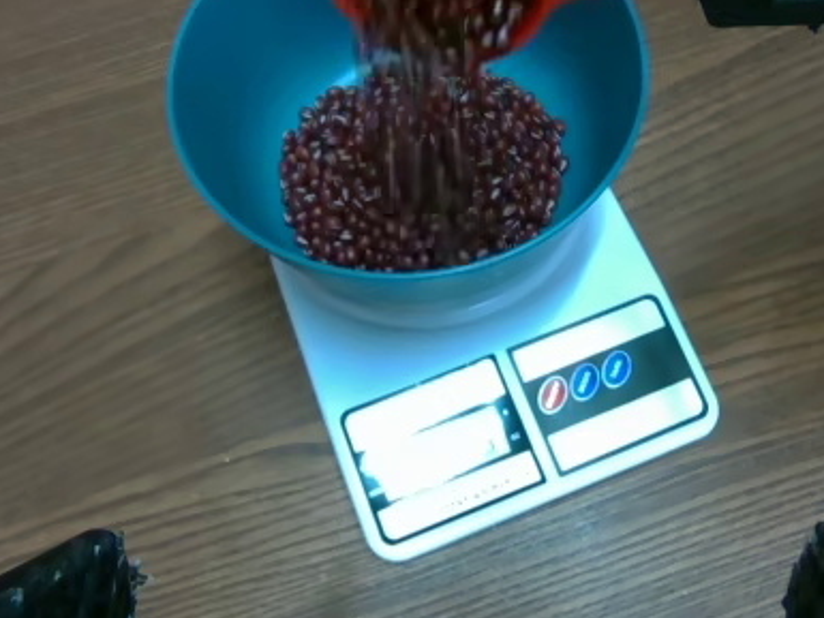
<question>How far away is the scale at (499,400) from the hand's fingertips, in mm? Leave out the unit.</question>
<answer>188</answer>
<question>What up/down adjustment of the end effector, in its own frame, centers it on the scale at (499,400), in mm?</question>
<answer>79 down</answer>
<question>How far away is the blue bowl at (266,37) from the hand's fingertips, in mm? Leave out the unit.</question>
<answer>252</answer>
